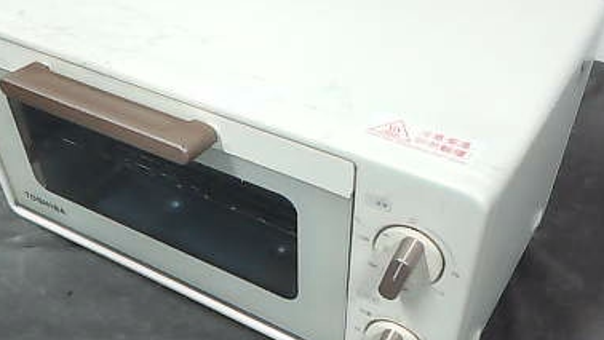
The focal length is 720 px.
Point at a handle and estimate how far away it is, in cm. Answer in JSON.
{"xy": [178, 139], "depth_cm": 37.5}
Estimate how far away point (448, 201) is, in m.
0.323
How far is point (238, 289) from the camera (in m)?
0.483
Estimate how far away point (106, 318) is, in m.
0.533
